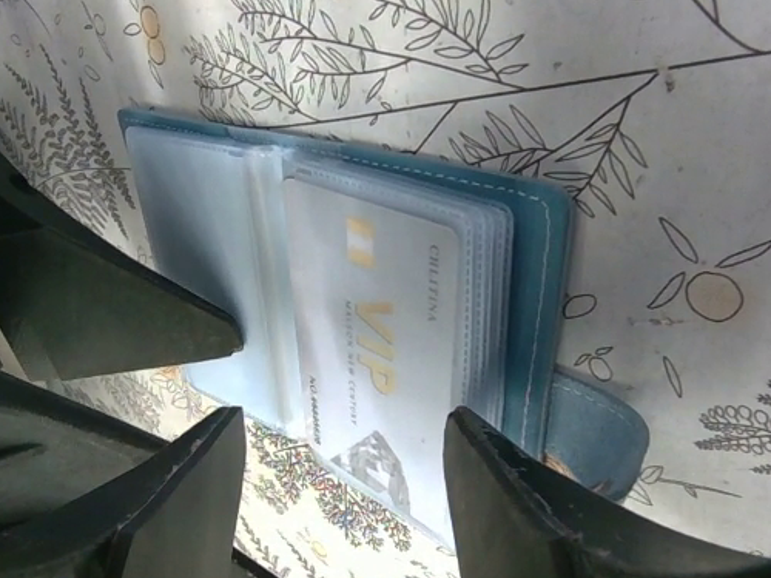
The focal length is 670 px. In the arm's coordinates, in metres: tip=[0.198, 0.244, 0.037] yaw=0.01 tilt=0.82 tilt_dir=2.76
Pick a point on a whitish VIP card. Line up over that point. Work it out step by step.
Whitish VIP card: at (373, 256)
Where the gripper would land: (396, 383)
Offset right in the image ≈ -0.009 m
Offset up in the image ≈ 0.030 m
Image right, in the arm's axes = (cos(yaw), sin(yaw)) = (cos(0.01), sin(0.01)) = (1.000, 0.010)
Image up, in the arm's axes = (-sin(yaw), cos(yaw)) = (-0.010, 1.000)
Move = offset right × image right + offset up × image up = -0.009 × (1.000, 0.010) + 0.030 × (-0.010, 1.000) = (-0.009, 0.030) m
New position = tip + move = (0.198, 0.244) + (-0.009, 0.030) = (0.189, 0.274) m
Length of the move = √((-0.009)² + 0.030²) = 0.031 m
Lined up before the move (within 0.02 m)? 0.031 ≥ 0.02, so no
